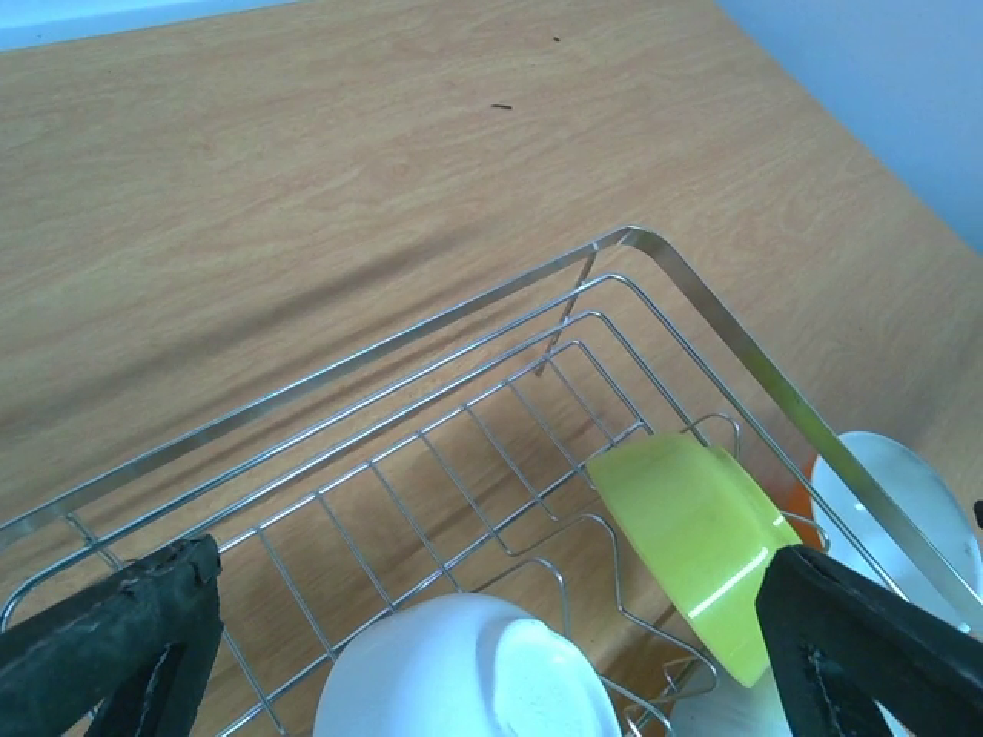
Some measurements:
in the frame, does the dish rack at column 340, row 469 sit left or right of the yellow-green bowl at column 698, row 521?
Left
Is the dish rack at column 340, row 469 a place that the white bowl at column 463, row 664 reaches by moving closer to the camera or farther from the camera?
Farther
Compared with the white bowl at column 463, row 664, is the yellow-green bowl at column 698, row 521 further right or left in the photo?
Right
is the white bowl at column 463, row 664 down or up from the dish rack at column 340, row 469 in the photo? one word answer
Down
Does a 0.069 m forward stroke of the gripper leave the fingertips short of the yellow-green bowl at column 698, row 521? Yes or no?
Yes
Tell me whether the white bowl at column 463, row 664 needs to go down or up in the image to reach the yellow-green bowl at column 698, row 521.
Up
